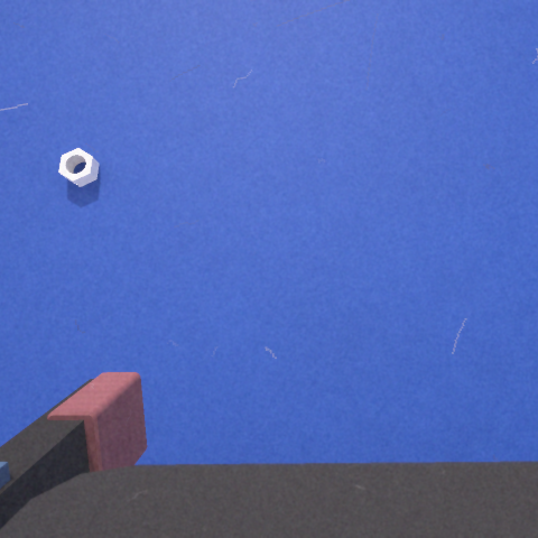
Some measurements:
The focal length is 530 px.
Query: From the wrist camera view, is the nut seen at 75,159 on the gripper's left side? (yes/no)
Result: Yes.
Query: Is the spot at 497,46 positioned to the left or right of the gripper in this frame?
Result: I'd say right.
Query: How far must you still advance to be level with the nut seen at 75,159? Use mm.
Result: Estimated 51 millimetres.
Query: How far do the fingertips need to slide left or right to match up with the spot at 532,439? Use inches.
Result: Looks like 1.9 inches to the right.
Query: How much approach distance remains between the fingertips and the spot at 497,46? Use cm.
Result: 7.6 centimetres from the fingertips.
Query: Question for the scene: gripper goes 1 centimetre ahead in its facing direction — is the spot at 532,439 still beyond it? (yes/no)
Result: Yes.
